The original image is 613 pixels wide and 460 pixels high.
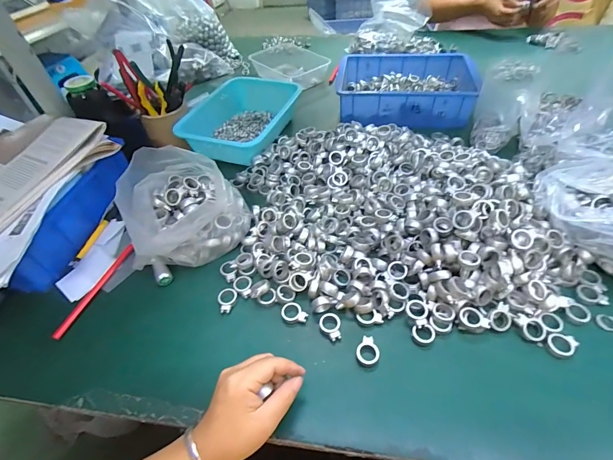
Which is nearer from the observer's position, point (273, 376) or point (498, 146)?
point (273, 376)

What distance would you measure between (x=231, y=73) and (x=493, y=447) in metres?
1.006

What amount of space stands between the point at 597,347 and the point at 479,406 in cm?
16.5

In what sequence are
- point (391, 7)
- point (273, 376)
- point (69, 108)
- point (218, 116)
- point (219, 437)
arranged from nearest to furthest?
1. point (219, 437)
2. point (273, 376)
3. point (69, 108)
4. point (218, 116)
5. point (391, 7)

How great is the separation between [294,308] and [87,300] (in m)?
0.302

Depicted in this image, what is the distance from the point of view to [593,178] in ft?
1.410

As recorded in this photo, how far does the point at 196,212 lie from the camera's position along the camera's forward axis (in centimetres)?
44.8

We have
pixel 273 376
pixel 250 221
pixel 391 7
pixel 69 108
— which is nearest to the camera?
pixel 273 376

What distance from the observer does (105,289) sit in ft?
1.531

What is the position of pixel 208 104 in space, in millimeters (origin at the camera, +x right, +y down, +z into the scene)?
(-217, -277, 694)

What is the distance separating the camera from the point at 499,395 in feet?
1.098

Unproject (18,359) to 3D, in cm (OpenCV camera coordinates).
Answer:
(-37.6, 16.9, 41.2)

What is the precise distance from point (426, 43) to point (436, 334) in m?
0.909

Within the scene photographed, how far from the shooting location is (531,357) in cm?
36.0

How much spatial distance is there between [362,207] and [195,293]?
0.284 metres

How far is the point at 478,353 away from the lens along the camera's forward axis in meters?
0.364

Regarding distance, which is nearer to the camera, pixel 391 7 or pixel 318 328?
pixel 318 328

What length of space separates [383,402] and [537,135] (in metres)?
0.560

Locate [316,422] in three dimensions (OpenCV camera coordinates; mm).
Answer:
(11, 206, 335)

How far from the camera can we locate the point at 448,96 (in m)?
0.633

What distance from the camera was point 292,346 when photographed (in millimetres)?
388

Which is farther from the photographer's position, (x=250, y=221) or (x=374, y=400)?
(x=250, y=221)

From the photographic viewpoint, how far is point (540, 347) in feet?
1.200
